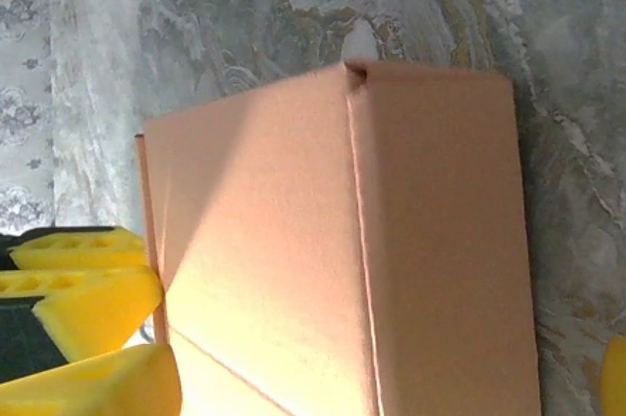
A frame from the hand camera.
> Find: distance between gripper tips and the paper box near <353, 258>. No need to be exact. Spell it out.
Two centimetres
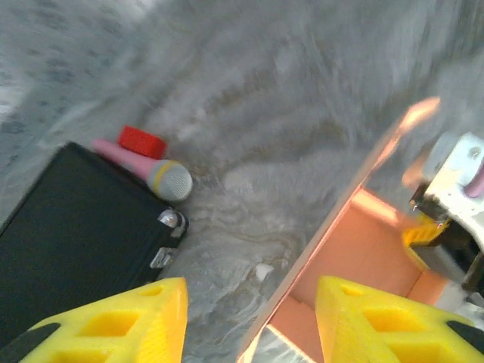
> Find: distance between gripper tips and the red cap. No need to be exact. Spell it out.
Thirty-six centimetres
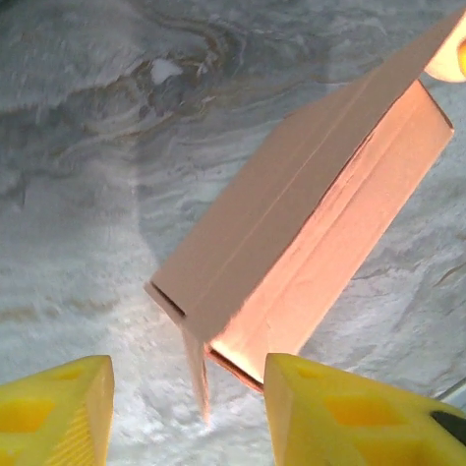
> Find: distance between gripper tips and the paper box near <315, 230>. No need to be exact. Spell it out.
Nine centimetres
